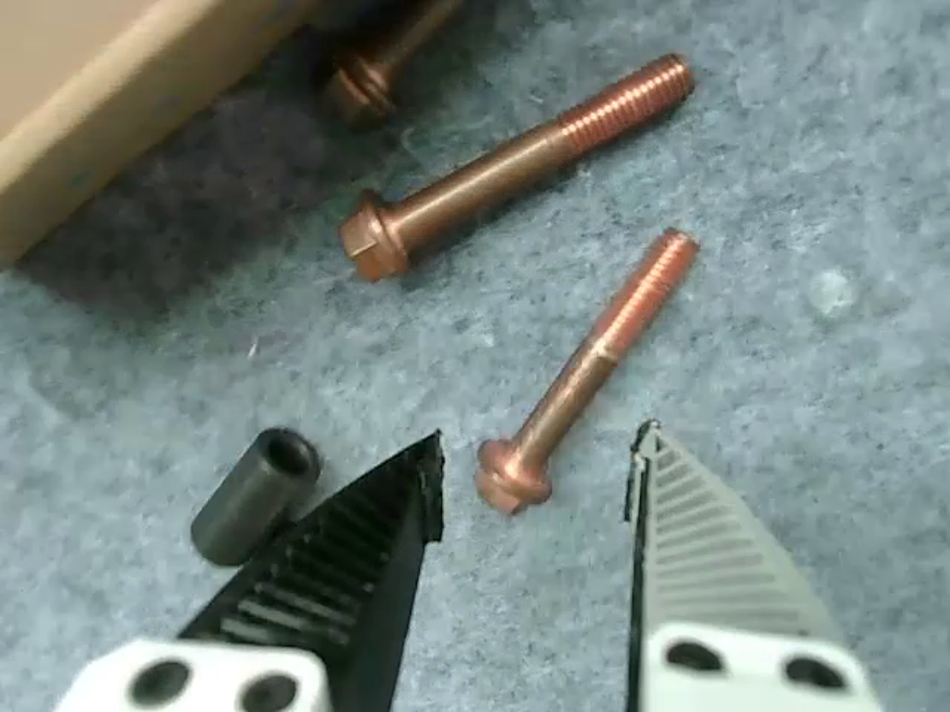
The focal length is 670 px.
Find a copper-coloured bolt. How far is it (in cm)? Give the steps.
Position in the image: (383, 233)
Endpoints: (348, 253), (675, 55)
Size in pixels = √((675 − 348)² + (253 − 55)²) = 382 px
Real size ≈ 7.4 cm
Distance from the camera = focal length × real size / size in pixels = 670 × 7.4 / 382 = 13.0 cm
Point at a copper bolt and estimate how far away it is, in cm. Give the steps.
Position in the image: (512, 481)
Endpoints: (493, 506), (659, 237)
Size in pixels = √((659 − 493)² + (506 − 237)²) = 316 px
Real size ≈ 7.5 cm
Distance from the camera = focal length × real size / size in pixels = 670 × 7.5 / 316 = 15.9 cm
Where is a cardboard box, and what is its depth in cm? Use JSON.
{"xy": [100, 74], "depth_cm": 8.8}
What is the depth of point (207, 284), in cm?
15.5
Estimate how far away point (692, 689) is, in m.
0.071
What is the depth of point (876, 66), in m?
0.131
